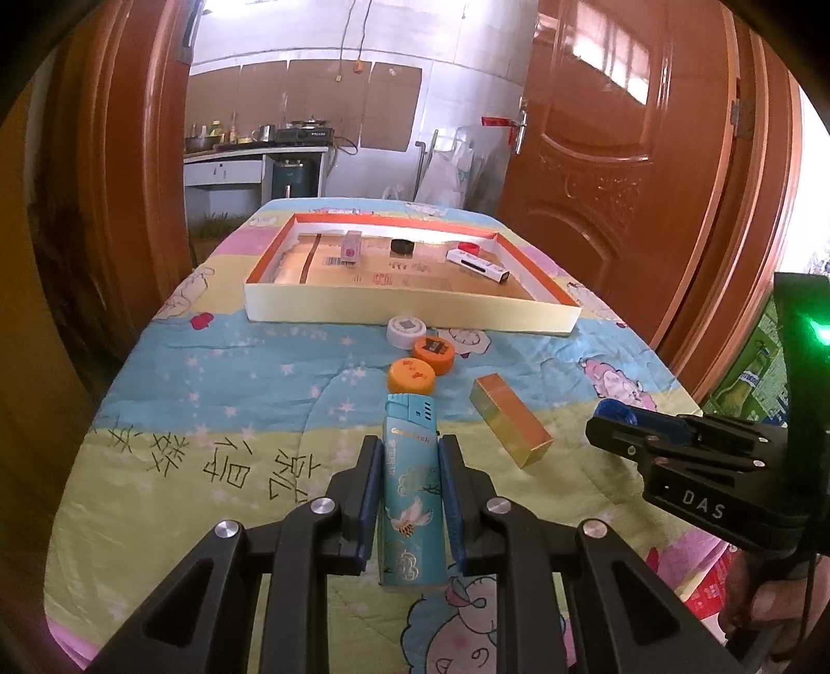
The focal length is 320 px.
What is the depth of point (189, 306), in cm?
23.0
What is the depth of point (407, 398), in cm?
13.4
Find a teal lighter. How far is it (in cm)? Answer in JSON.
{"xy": [410, 522], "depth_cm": 10.1}
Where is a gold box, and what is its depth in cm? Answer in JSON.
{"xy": [514, 424], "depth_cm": 16.8}
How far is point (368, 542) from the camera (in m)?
0.075
